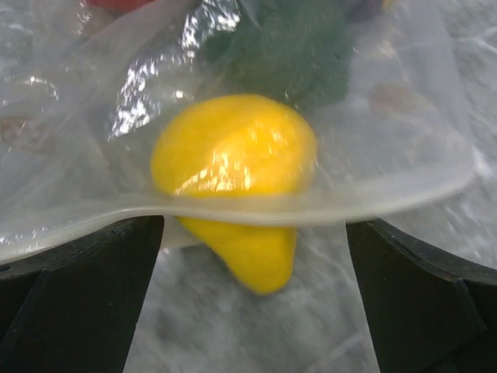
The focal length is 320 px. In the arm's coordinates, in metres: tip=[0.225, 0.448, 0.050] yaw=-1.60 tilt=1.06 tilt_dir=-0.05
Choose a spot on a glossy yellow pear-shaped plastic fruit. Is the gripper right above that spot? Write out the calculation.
Glossy yellow pear-shaped plastic fruit: at (232, 156)
Spot straight below the gripper: (252, 214)
Gap right in the picture ≈ -0.008 m
Gap up in the picture ≈ 0.020 m
Picture right, in the arm's axes = (cos(yaw), sin(yaw)) = (cos(-1.60), sin(-1.60)) = (-0.029, -1.000)
Picture up, in the arm's axes = (-sin(yaw), cos(yaw)) = (1.000, -0.029)
Move = gap right × picture right + gap up × picture up = -0.008 × (-0.029, -1.000) + 0.020 × (1.000, -0.029) = (0.020, 0.007) m
New position = tip + move = (0.225, 0.448) + (0.020, 0.007) = (0.245, 0.455) m
Distance to move = √(0.020² + 0.007²) = 0.021 m
Lined up (within 0.02 m)? 0.021 ≥ 0.02, so no
